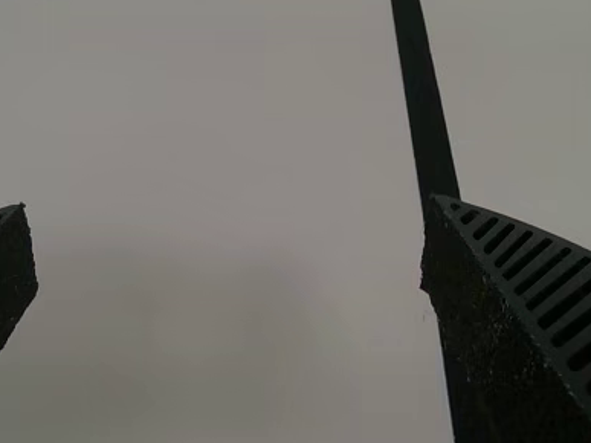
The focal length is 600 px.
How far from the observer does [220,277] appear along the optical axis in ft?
1.039

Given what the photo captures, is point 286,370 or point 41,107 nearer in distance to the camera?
point 286,370

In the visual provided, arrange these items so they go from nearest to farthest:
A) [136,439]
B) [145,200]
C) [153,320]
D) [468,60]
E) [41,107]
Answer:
[136,439] → [153,320] → [145,200] → [41,107] → [468,60]

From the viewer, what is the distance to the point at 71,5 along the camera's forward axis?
46.4cm

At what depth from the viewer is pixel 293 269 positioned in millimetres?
323

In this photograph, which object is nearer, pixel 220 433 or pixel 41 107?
pixel 220 433

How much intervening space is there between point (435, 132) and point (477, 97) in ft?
0.158

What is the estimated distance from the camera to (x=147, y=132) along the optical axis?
1.250 feet

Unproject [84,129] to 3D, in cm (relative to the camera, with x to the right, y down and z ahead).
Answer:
(-13.6, -5.9, 38.0)

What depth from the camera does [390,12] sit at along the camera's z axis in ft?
1.562

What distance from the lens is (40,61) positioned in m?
0.420

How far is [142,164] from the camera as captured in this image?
1.193 ft

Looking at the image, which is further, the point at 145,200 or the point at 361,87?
the point at 361,87

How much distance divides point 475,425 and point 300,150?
0.190m

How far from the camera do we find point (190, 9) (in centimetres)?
46.6

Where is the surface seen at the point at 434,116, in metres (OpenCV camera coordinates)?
(0.091, -0.069, 0.399)

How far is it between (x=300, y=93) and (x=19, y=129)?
0.186 m

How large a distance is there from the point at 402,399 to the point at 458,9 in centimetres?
32.8

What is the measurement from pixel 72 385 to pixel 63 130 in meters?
0.175

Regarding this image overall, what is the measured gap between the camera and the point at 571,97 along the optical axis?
0.417 metres

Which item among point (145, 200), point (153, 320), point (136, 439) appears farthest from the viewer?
point (145, 200)

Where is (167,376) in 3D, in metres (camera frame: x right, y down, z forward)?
(-0.061, 0.073, 0.281)

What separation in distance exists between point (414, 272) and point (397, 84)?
156 millimetres
